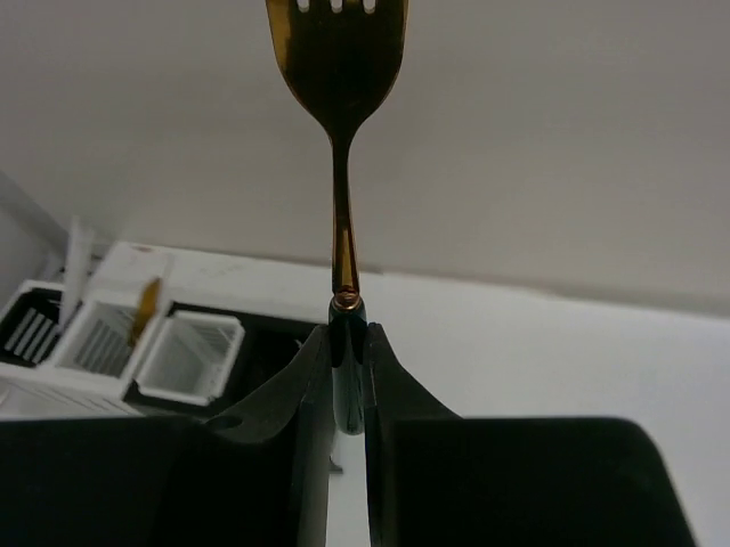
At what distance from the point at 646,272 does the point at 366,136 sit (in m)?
0.347

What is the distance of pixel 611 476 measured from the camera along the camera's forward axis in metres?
0.031

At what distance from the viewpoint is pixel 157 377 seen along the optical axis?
432 millimetres

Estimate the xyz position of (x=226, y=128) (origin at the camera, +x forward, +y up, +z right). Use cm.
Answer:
(45.4, 15.0, -14.2)

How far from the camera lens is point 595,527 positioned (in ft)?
0.094

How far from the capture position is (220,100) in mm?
426

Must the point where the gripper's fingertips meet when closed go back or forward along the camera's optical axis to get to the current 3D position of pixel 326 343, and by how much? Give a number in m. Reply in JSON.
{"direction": "back", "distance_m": 0.026}

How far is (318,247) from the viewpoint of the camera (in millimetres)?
599

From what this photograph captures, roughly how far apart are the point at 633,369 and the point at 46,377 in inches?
23.72

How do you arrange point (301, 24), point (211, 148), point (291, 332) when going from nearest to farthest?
point (301, 24) → point (291, 332) → point (211, 148)

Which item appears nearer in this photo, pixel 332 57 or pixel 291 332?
pixel 332 57

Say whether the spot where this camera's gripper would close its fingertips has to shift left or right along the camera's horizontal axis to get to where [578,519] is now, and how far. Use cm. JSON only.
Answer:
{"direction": "right", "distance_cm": 1.9}

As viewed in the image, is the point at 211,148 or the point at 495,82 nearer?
the point at 495,82

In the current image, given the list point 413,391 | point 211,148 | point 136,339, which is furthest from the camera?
point 211,148

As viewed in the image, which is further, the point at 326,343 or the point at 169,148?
the point at 169,148

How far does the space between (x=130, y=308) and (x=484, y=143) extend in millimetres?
384

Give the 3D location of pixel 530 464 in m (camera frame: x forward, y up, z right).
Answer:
(0.031, -0.013, 0.011)

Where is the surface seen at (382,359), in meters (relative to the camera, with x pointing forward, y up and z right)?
(0.108, -0.020, 0.004)

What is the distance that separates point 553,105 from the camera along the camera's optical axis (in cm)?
35.7

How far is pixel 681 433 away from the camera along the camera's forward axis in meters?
0.448

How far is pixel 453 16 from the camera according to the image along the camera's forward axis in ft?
1.038

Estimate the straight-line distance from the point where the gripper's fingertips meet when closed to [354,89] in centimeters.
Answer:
7.5

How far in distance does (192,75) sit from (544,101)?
1.011 ft

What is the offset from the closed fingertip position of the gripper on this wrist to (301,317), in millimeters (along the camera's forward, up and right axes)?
(434, -33, -79)

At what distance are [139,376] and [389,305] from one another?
295mm

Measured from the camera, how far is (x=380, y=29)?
0.117 meters
